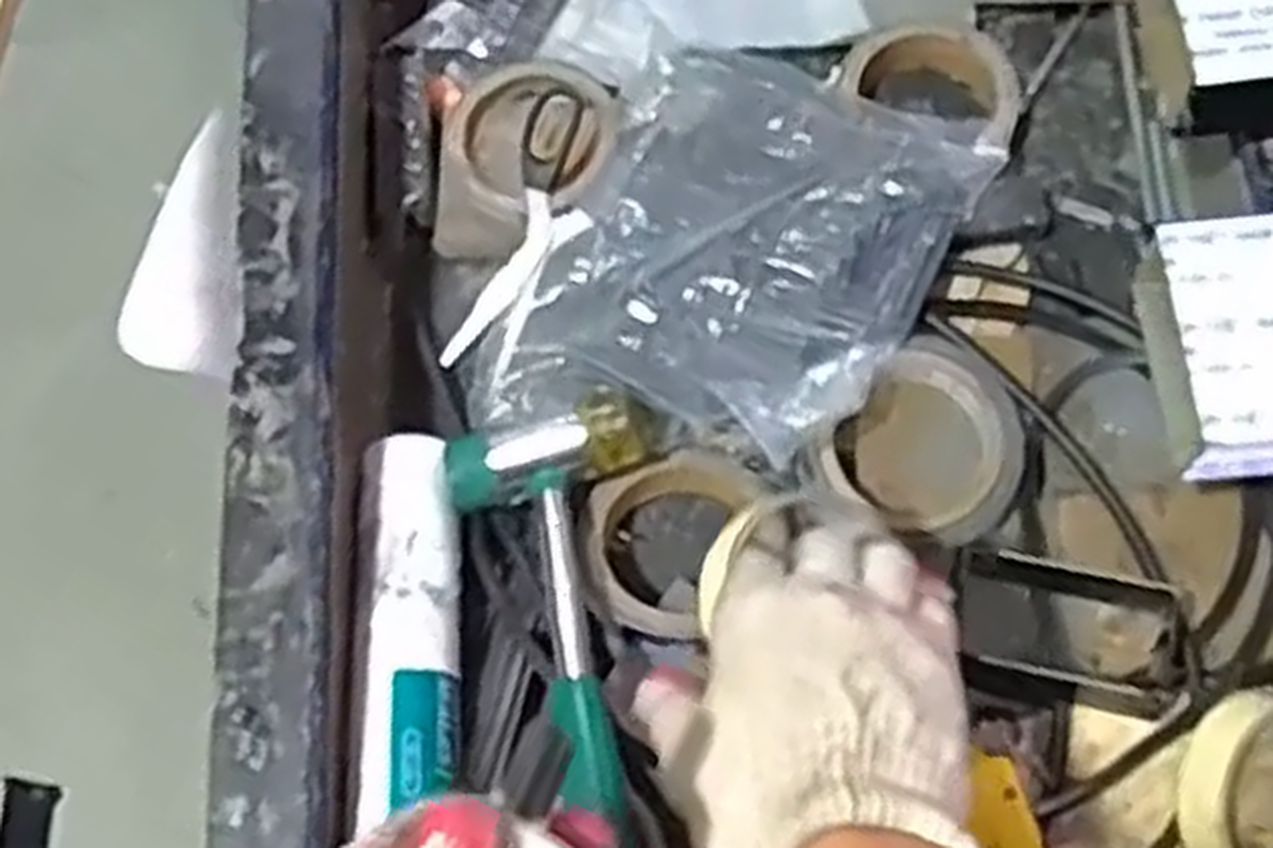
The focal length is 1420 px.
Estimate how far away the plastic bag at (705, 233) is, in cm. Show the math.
Edges: (723, 49), (492, 430)
Actual size ≈ 22.7 cm
Size in pixels = √((723 − 492)² + (430 − 49)²) = 446 px
Distance from the camera = focal length × actual size / size in pixels = 1420 × 22.7 / 446 = 72.3 cm
